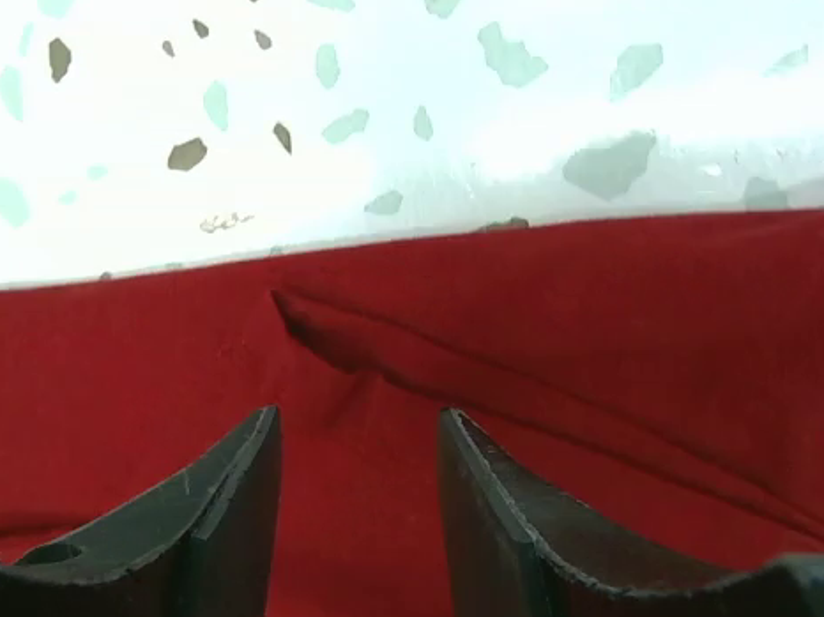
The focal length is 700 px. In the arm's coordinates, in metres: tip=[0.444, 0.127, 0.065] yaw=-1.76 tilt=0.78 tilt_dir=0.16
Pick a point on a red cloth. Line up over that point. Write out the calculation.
Red cloth: at (704, 375)
Spot straight below the gripper: (408, 386)
Offset right in the picture ≈ 0.073 m
Offset up in the picture ≈ 0.007 m
Picture right, in the arm's axes = (cos(yaw), sin(yaw)) = (cos(-1.76), sin(-1.76)) = (-0.188, -0.982)
Picture up, in the arm's axes = (-sin(yaw), cos(yaw)) = (0.982, -0.188)
Move = offset right × picture right + offset up × picture up = 0.073 × (-0.188, -0.982) + 0.007 × (0.982, -0.188) = (-0.007, -0.073) m
Target = tip + move = (0.444, 0.127) + (-0.007, -0.073) = (0.437, 0.054) m
Length of the move = √((-0.007)² + (-0.073)²) = 0.073 m
Lined up to begin with (within 0.02 m)? 0.073 ≥ 0.02, so no
